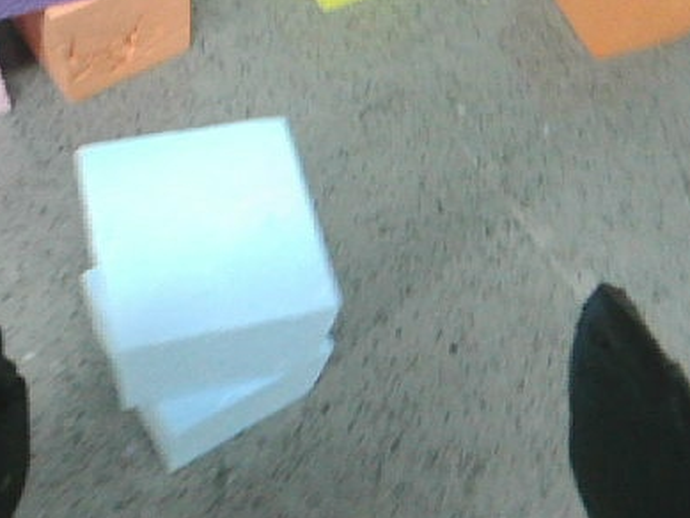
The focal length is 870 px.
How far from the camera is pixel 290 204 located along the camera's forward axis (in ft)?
0.763

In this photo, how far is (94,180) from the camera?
0.225m

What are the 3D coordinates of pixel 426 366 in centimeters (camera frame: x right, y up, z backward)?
(3.2, -4.2, -34.8)

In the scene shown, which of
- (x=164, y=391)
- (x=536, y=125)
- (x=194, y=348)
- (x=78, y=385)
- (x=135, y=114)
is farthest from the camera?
(x=536, y=125)

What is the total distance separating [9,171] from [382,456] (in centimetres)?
18.6

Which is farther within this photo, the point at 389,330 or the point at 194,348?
the point at 389,330

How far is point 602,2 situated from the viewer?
1.330ft

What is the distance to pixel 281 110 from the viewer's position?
38.3 cm

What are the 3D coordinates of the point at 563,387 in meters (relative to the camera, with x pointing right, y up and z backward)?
(0.087, -0.051, -0.355)

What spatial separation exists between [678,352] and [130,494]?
0.226 meters

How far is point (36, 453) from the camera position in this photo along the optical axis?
12.15 inches

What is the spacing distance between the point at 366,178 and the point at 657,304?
0.135 m

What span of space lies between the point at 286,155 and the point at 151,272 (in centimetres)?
5.0

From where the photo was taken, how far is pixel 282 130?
0.791 feet

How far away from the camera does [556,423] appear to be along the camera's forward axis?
0.348 meters

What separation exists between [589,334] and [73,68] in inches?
11.32

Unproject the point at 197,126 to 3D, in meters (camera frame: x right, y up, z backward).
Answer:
(-0.064, 0.057, -0.372)

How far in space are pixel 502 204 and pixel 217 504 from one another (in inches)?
6.85

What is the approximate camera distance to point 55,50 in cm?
33.2

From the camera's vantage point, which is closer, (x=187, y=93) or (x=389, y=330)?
(x=389, y=330)

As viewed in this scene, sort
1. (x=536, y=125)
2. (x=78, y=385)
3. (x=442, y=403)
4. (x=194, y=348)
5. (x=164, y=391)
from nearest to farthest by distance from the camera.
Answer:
(x=194, y=348) → (x=164, y=391) → (x=78, y=385) → (x=442, y=403) → (x=536, y=125)

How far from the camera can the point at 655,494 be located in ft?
0.295

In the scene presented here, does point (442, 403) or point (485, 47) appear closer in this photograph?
point (442, 403)
